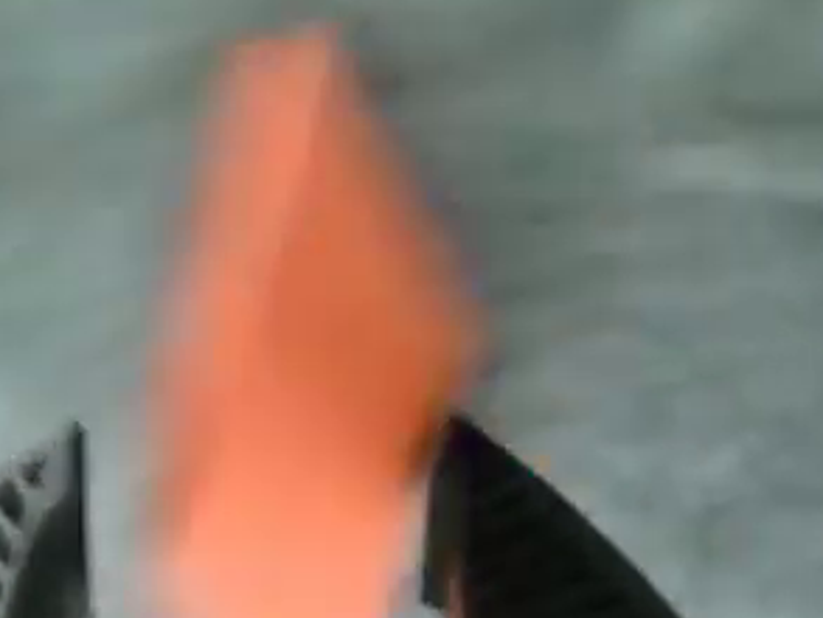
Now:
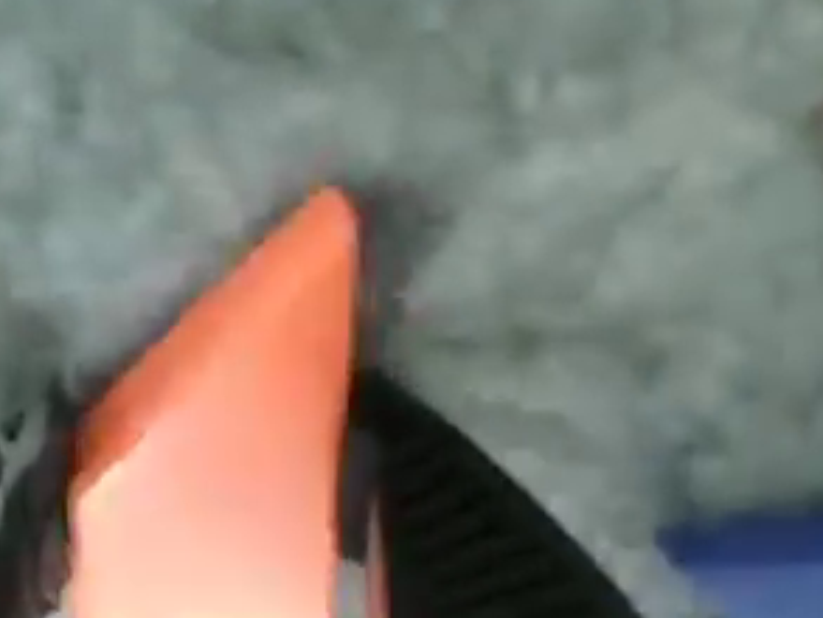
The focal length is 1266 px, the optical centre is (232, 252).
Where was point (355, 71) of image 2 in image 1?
out of view
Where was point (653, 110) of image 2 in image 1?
out of view
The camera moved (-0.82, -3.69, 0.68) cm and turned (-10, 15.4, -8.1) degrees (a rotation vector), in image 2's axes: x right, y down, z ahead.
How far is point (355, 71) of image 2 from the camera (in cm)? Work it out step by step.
Same point in image 1: out of view, so can't triangulate
Estimated depth ≈ 10.1 cm
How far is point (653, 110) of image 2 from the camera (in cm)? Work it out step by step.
Same point in image 1: out of view, so can't triangulate
Estimated depth ≈ 10.6 cm
